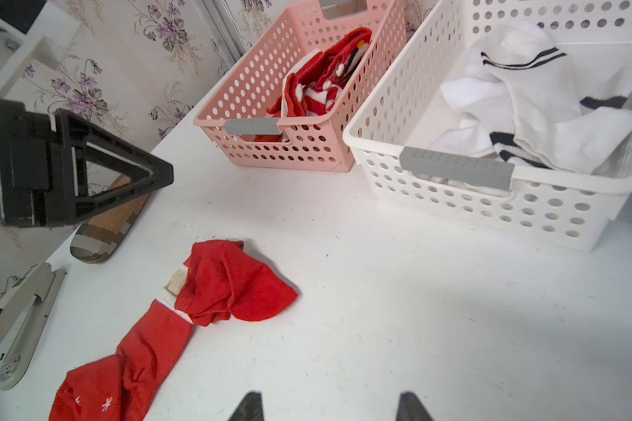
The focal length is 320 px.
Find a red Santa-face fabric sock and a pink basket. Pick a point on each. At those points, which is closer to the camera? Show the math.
Red Santa-face fabric sock: pixel (232, 284), depth ≈ 31.0 cm
Pink basket: pixel (312, 149), depth ≈ 37.1 cm
Compare the depths: 31.0 < 37.1
Answer: red Santa-face fabric sock
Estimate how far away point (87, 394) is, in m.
0.31
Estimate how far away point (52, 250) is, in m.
0.57
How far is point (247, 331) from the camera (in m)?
0.31
